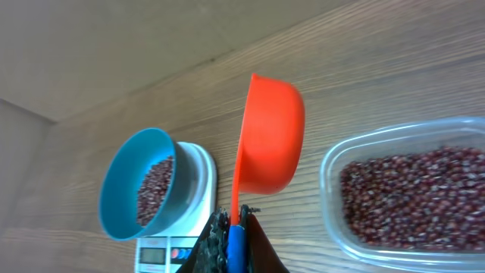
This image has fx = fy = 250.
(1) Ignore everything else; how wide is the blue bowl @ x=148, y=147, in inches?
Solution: 6.5in
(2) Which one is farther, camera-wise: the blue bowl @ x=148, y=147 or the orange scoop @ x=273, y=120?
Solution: the blue bowl
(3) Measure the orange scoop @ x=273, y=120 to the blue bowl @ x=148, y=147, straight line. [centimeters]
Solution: 36.6cm
